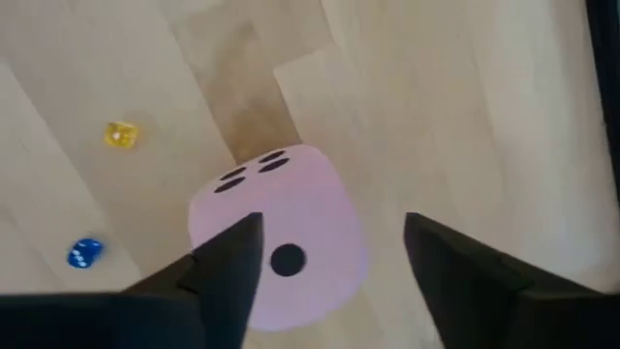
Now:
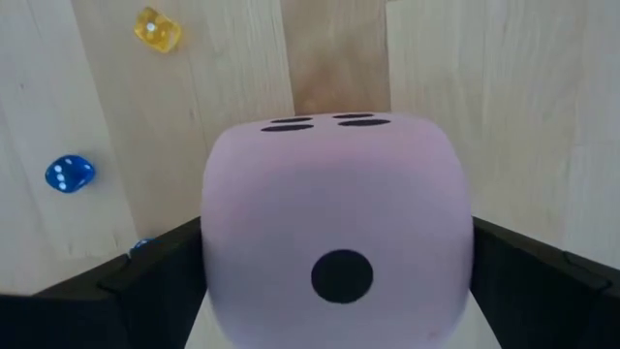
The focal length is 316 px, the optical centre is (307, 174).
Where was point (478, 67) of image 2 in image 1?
[348, 92]
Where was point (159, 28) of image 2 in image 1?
[121, 133]
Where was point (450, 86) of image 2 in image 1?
[335, 110]
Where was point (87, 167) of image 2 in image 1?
[95, 244]
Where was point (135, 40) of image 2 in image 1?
[106, 146]
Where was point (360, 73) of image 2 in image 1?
[271, 120]
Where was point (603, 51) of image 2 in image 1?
[424, 59]
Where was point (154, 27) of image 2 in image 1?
[118, 134]
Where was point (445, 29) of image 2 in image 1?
[317, 75]
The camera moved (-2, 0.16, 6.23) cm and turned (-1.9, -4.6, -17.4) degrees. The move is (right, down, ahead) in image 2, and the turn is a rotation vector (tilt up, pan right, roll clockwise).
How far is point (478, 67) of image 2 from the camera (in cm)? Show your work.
In image 1: (348, 92)
Lens distortion: small
Corrected for the turn = (348, 92) rotated by (1.9, 4.6, 17.4) degrees = (399, 100)
Parallax in x = 399 − 478 = -79 px
Pixels from centre = 399 − 307 = 92 px
Depth = (focal length × move right − pixels from centre × move ahead) / parallax = (316 × (-2) − 92 × 6.23) / (-79) = (-632 − 573.16) / (-79) = -1205.16 / (-79) = 15.3 cm
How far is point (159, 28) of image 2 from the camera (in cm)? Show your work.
In image 1: (121, 133)
Lens distortion: small
Corrected for the turn = (121, 133) rotated by (1.9, 4.6, 17.4) degrees = (173, 76)
Parallax in y = 76 − 28 = 48 px
Pixels from centre = 76 − 174 = -98 px
Depth = (focal length × move down − pixels from centre × move ahead) / parallax = (316 × 0.16 − (-98) × 6.23) / 48 = (50.56 − (-610.54)) / 48 = 661.1 / 48 = 13.8 cm
